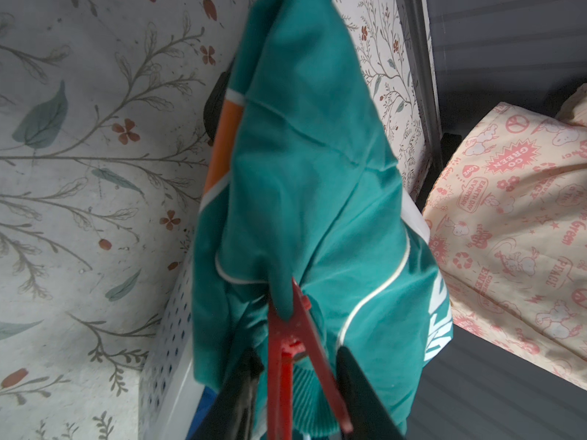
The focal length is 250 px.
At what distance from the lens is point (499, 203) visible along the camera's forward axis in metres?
0.482

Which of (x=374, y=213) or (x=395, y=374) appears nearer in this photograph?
(x=374, y=213)

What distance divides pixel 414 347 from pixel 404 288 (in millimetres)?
46

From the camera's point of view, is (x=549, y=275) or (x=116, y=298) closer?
(x=116, y=298)

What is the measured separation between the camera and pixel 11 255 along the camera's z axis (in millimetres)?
130

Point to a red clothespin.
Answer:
(292, 334)

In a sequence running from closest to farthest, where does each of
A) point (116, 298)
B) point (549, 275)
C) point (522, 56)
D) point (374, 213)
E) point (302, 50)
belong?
point (302, 50), point (374, 213), point (116, 298), point (549, 275), point (522, 56)

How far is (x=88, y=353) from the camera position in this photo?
16.9 cm

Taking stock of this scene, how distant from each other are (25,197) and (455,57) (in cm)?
65.0

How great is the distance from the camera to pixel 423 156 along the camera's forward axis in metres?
0.563

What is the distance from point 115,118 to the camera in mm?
146

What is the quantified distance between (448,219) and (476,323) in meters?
0.184

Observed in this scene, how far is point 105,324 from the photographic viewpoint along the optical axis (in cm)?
17.2

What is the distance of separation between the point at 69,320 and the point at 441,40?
654mm

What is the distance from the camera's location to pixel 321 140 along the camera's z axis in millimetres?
83

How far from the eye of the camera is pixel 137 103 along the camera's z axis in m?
0.152

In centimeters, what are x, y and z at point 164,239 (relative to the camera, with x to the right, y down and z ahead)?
(-9.7, 1.4, 18.6)

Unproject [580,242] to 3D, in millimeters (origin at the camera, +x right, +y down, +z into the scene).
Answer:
(461, 34, 394)
